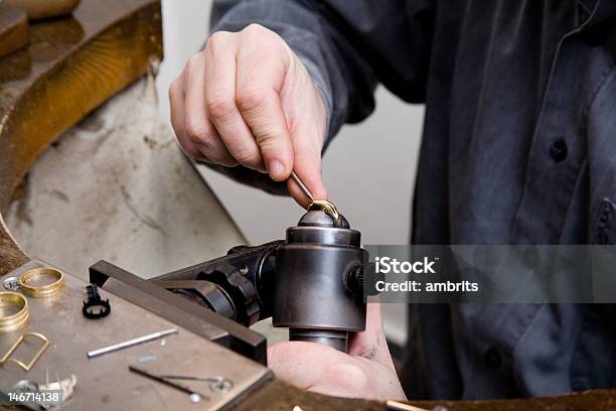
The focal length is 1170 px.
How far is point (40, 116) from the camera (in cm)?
92.5
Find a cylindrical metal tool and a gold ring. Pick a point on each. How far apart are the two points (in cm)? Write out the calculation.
Cylindrical metal tool: pixel (320, 281), depth: about 72.0 cm
Gold ring: pixel (41, 288), depth: about 64.3 cm
Difference across the image: about 15.4 cm
Depth difference = 72.0 - 64.3 = 7.7 cm
Total distance = sqrt(difference across the image^2 + depth difference^2) = sqrt(15.4^2 + 7.7^2) = 17.2 cm
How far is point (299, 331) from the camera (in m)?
0.719
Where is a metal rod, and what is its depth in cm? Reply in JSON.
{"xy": [131, 343], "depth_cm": 61.0}
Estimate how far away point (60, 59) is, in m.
0.950
